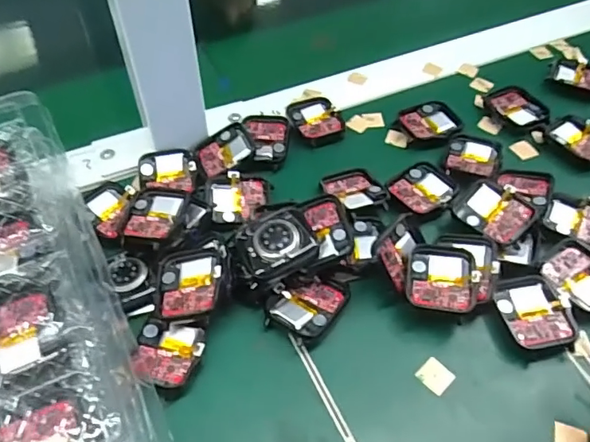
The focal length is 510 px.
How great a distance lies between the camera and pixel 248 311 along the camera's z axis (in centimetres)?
29.2

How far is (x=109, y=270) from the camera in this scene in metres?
0.290

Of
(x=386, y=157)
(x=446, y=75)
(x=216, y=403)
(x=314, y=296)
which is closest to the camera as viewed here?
(x=216, y=403)

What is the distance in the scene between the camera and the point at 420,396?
266mm

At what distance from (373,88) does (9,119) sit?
269 mm

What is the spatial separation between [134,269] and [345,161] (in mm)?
167

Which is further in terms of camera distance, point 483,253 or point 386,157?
point 386,157

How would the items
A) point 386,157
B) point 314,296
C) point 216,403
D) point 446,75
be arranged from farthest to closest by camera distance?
point 446,75 > point 386,157 > point 314,296 > point 216,403

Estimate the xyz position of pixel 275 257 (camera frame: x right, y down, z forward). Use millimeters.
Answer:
(-11, 20, 279)

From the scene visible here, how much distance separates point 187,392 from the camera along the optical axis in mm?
261

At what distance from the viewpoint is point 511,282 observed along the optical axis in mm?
297

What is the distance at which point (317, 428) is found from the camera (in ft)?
0.833

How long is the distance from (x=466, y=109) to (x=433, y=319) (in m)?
0.191

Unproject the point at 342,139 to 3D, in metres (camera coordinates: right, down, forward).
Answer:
(0.035, -0.061, 0.379)

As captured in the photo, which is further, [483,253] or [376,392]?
[483,253]

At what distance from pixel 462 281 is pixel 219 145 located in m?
0.187

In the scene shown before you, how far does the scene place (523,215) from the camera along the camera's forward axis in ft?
1.030

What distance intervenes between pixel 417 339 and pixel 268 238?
100 millimetres

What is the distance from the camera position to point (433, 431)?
0.255 meters

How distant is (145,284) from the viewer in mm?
289

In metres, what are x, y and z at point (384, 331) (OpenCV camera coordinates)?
(0.050, 0.063, 0.289)

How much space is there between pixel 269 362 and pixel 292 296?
3.9 centimetres

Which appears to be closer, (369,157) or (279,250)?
(279,250)
